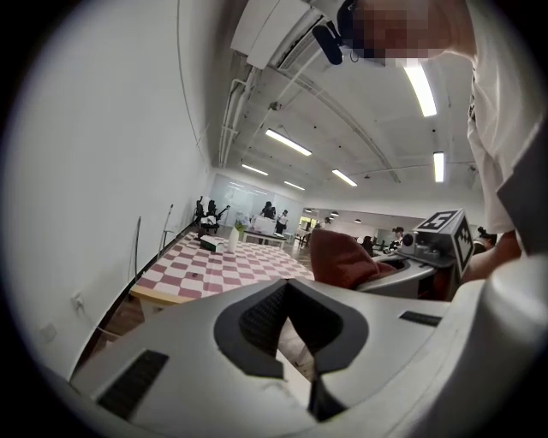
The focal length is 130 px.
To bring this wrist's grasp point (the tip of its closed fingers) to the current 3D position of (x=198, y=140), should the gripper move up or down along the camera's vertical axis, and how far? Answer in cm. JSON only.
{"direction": "up", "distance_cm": 148.8}

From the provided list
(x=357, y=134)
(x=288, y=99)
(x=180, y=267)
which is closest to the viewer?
(x=180, y=267)

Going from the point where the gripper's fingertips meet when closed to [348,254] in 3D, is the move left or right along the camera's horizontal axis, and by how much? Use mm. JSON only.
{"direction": "right", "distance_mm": 61}

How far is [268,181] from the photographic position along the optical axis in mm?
4974

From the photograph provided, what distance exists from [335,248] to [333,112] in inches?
111.92

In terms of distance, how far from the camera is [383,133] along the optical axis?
2.032 metres

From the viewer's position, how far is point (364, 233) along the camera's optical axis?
14.730 feet

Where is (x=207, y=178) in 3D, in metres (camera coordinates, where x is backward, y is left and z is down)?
(-4.151, 2.630, -1.473)

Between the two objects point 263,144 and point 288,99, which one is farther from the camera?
point 263,144

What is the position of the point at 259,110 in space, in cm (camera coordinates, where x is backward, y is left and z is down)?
(-253.2, 53.8, -258.4)

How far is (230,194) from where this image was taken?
14.999 feet

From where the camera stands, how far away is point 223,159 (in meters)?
3.843

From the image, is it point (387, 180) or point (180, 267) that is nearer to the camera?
point (180, 267)

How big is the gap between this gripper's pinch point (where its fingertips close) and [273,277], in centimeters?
68.9

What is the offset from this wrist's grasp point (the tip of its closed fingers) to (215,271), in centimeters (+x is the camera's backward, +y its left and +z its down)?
(-49.4, 35.0, 21.5)

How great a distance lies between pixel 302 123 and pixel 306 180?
113.01 inches

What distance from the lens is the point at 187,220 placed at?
304.0 centimetres

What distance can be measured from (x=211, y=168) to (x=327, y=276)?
5.315m

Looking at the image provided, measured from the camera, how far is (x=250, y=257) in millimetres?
936

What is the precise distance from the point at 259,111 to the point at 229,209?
3.264 m

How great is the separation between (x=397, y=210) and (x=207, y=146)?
5.922 metres

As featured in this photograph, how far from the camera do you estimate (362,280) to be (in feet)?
0.379

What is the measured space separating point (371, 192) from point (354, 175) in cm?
88.5

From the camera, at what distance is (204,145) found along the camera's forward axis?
2370mm

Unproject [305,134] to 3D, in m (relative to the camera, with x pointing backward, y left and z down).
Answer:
(-3.038, -0.615, -2.235)

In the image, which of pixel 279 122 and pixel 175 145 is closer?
pixel 175 145

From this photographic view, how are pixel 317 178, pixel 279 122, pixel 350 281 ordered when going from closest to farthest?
pixel 350 281 < pixel 279 122 < pixel 317 178
